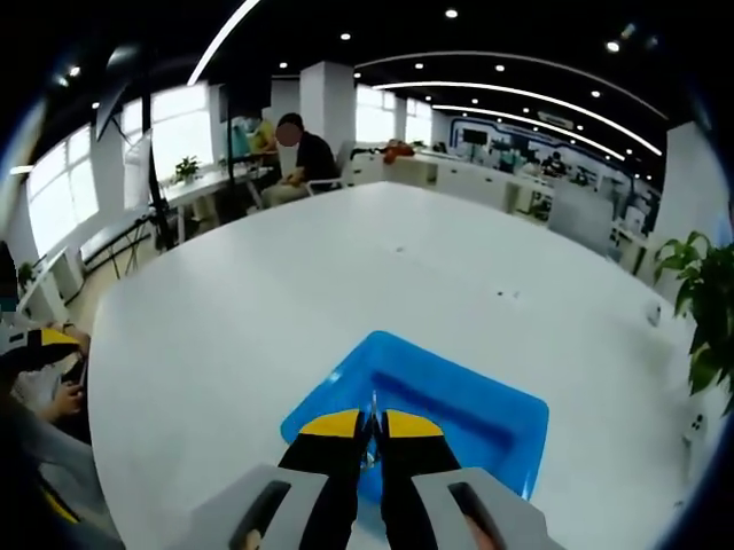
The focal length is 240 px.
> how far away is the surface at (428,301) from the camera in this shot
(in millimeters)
329 mm
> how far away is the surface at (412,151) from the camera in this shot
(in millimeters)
2715 mm
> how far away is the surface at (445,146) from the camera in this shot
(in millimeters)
5031 mm
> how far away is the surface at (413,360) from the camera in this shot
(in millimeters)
195 mm
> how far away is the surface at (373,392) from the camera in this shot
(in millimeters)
212 mm
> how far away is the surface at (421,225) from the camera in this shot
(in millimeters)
570 mm
